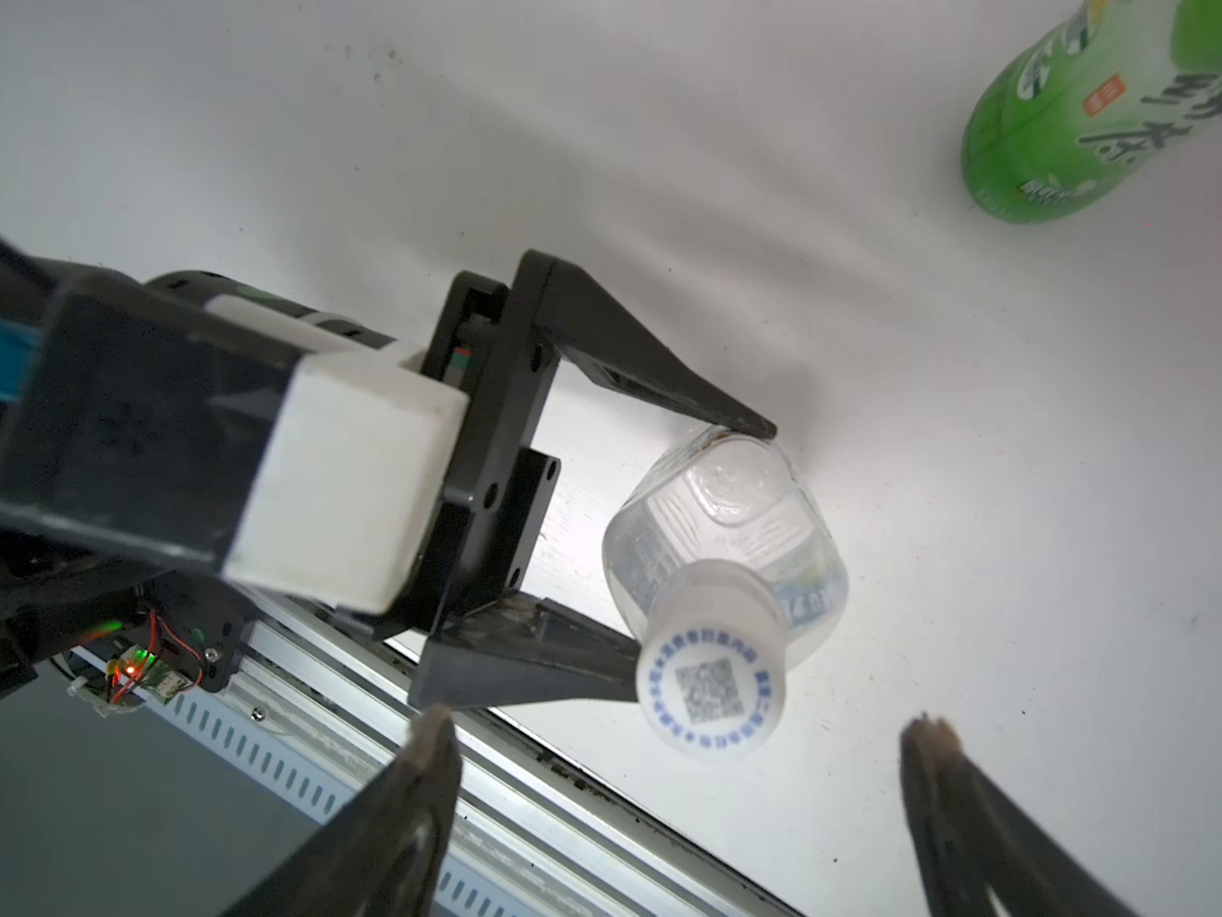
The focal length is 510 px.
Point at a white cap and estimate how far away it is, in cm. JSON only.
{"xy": [713, 654], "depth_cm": 9.8}
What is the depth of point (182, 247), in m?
0.327
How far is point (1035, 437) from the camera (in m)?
0.275
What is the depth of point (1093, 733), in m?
0.294
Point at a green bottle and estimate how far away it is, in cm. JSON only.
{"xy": [1141, 71], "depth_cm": 15.0}
